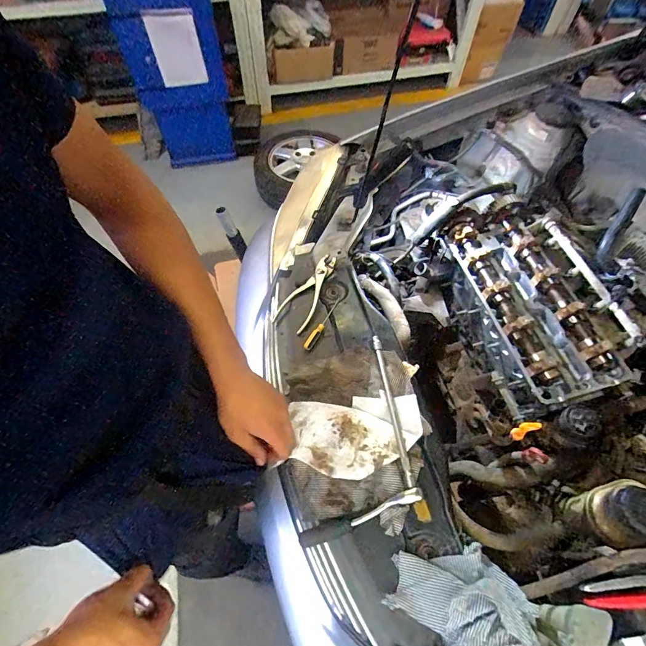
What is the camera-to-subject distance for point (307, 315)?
31.30 inches

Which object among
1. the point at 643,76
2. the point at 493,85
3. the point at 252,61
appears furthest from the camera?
the point at 252,61

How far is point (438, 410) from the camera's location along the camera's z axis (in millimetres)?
1121

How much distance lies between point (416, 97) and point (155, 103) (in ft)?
5.01

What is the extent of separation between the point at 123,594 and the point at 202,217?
7.414ft

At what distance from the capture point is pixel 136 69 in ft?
6.36

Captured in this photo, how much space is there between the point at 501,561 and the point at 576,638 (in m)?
0.12

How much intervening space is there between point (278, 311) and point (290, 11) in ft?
7.71

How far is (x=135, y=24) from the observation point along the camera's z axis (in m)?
1.81

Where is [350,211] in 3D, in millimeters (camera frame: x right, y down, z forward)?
(65, -264, 884)

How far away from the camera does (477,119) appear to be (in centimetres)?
100.3

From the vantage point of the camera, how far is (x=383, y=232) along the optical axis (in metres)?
1.16

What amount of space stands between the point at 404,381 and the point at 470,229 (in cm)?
43.2

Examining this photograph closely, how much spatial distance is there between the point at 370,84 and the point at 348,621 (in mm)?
2500

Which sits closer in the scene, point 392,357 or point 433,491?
point 433,491

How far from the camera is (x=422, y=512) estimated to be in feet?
1.89

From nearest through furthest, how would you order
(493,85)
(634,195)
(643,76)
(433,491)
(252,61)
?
(433,491) → (634,195) → (643,76) → (493,85) → (252,61)

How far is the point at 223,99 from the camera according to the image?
2.06m

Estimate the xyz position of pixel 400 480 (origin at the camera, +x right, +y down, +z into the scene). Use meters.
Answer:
(0.122, 0.246, 0.581)

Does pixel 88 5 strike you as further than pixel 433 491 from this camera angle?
Yes

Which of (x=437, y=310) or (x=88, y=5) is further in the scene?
(x=88, y=5)

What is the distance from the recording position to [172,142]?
216.2 cm

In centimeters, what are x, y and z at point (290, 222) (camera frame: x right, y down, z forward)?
(-8.6, -26.7, 98.6)
